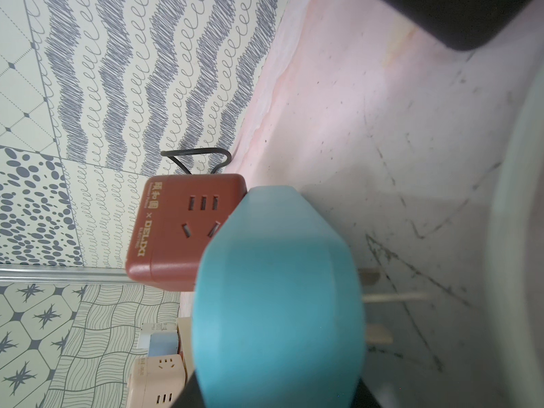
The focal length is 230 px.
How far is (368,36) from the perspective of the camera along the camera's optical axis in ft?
0.40

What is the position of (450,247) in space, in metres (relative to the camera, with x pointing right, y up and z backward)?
(0.060, -0.013, -0.077)

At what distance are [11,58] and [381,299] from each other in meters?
0.48

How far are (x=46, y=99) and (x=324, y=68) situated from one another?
41.6cm

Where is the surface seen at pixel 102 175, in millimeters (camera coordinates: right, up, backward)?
(-333, 52, -445)

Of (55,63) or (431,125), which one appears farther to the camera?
(55,63)

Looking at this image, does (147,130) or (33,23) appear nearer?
(33,23)

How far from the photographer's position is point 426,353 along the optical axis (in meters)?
0.08

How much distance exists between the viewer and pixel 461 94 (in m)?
0.08

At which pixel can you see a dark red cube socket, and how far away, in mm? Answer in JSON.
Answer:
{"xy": [181, 230], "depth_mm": 112}

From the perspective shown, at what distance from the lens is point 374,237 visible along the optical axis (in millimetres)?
105

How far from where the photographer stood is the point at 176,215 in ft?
0.38

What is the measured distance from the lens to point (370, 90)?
11.7 centimetres

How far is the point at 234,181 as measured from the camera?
0.13 meters

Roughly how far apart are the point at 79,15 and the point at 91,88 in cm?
8.5

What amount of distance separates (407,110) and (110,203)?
1.900ft

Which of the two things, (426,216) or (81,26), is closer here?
(426,216)

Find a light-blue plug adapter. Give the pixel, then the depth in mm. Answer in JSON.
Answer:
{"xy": [163, 345], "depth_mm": 366}

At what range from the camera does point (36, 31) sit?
0.28 metres
